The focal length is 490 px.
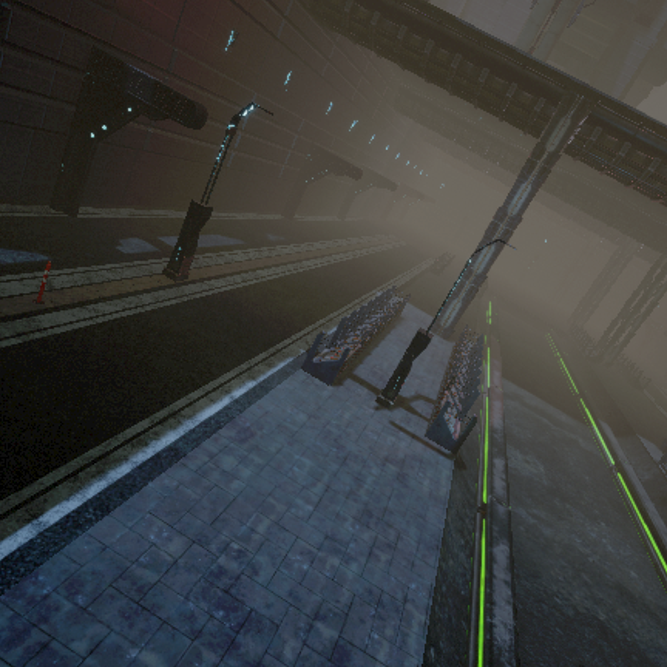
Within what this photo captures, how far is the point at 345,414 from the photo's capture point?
12871mm

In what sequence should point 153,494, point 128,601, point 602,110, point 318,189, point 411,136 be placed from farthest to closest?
point 411,136
point 318,189
point 602,110
point 153,494
point 128,601

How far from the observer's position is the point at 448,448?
44.8 ft

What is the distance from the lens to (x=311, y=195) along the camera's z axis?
3659 cm

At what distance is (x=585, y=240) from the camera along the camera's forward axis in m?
72.7

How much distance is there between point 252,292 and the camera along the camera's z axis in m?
17.8

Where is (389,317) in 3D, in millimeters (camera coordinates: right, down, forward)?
(2380, -658, 20294)

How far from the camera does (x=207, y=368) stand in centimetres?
1191

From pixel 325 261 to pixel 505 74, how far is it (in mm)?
12253

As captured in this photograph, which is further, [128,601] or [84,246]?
[84,246]

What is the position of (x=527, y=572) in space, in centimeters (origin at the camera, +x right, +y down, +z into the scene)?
(498, 611, 1213)

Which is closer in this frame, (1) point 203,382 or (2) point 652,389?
(1) point 203,382

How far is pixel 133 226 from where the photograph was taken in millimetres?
18264

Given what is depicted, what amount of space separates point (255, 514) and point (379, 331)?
11046 millimetres

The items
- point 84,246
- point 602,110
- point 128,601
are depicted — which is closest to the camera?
point 128,601

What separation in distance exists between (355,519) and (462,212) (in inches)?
2936

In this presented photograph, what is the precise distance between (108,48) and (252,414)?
39.9 feet

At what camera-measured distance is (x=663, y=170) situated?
19.5 metres

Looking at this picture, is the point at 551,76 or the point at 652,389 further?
the point at 652,389

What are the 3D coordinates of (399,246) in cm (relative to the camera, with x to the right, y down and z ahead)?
(638, -828, 4693)

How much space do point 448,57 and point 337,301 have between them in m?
11.4

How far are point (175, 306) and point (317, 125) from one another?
21867mm

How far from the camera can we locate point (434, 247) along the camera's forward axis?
201 feet
